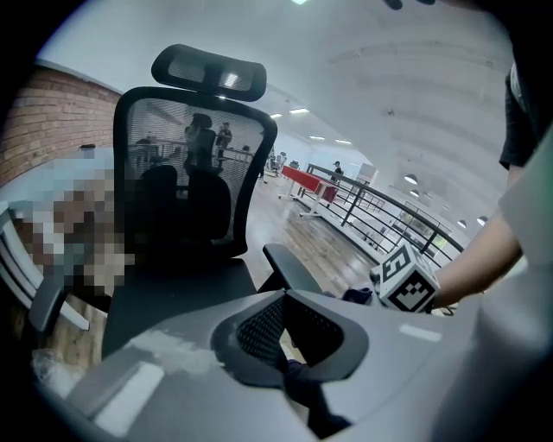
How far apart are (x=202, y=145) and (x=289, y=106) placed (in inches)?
186.60

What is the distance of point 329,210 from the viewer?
255.0 centimetres

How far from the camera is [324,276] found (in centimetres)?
127.5

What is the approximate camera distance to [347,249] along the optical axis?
1.916 m

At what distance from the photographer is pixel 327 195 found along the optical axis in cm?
232.1

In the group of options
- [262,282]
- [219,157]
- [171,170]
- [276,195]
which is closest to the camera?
[171,170]

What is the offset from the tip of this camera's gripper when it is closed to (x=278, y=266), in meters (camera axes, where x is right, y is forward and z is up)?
(-0.017, 0.212, -0.045)

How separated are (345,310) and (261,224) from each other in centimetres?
173.9

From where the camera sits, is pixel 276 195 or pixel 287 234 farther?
pixel 276 195

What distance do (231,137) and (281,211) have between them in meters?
2.061

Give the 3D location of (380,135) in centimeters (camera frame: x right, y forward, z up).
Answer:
(301.5, 293.3, 284.9)

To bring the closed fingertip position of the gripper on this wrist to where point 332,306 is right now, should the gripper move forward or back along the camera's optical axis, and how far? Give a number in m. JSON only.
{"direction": "back", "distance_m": 0.033}

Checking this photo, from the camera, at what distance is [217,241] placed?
44.6cm

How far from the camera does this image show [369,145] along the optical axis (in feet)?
10.275

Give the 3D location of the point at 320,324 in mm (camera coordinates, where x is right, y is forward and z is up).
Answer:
(24, 70, -61)

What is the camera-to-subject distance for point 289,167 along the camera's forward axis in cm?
253.5

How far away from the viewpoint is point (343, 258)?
65.46 inches

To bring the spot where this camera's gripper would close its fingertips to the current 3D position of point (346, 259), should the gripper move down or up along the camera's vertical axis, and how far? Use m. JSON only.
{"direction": "down", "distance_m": 0.384}

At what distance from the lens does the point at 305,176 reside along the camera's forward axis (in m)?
2.205

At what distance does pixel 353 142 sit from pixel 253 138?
3939 mm

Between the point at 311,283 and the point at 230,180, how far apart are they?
1.262 ft

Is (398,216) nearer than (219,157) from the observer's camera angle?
No

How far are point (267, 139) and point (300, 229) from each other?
1681 millimetres

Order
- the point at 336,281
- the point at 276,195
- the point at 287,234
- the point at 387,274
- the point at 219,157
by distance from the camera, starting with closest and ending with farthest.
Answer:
1. the point at 387,274
2. the point at 219,157
3. the point at 336,281
4. the point at 287,234
5. the point at 276,195

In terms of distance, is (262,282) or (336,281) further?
(336,281)

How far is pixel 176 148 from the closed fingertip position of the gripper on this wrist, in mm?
440

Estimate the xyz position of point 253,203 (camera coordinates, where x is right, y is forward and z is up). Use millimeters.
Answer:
(-519, 2314, 442)
